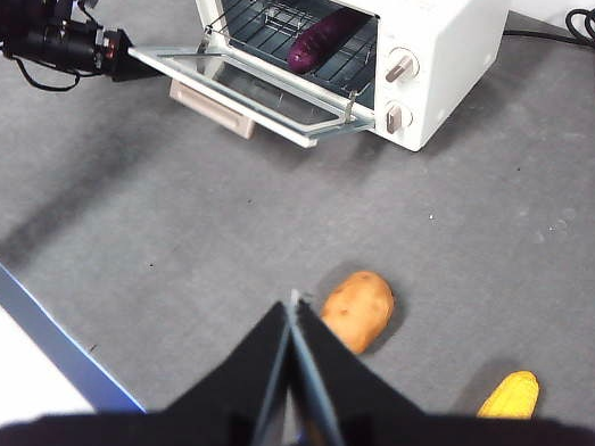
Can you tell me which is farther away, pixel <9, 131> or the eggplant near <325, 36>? pixel <9, 131>
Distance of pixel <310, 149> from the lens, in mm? 688mm
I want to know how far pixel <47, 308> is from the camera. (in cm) 58.8cm
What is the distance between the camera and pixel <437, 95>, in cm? 58.5cm
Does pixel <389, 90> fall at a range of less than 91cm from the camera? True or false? true
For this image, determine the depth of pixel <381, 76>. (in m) 0.575m
